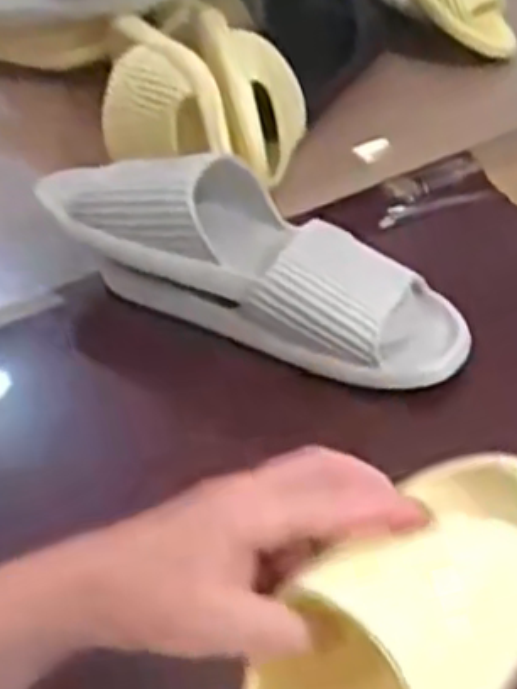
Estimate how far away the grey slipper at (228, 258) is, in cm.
68.9
